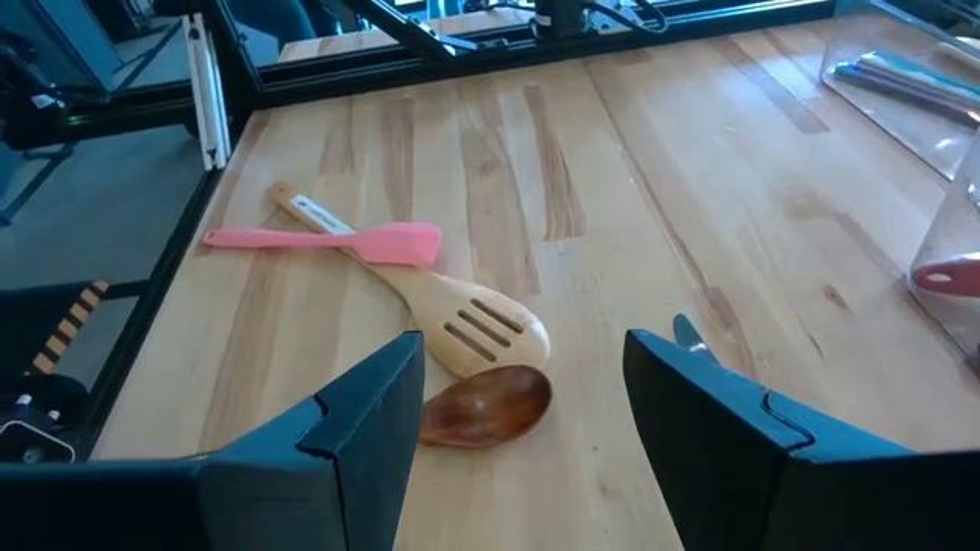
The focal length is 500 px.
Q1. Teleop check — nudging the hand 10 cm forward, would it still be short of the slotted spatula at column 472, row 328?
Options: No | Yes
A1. Yes

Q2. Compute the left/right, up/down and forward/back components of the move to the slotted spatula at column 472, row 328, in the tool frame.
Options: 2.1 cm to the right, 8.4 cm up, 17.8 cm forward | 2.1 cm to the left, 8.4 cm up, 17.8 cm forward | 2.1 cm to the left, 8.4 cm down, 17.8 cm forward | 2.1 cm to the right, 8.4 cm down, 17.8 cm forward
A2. 2.1 cm to the left, 8.4 cm down, 17.8 cm forward

